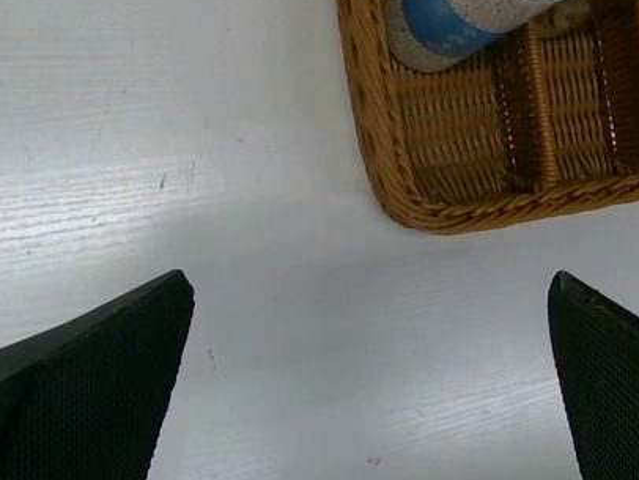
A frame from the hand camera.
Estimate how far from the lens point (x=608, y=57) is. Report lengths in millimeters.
Estimated at 400 millimeters.
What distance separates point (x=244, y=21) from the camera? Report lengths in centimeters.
36.6 centimeters, roughly.
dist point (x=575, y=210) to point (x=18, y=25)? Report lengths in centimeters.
It's about 32.4 centimeters.
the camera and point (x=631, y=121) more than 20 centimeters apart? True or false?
True
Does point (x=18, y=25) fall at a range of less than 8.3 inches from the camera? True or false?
False
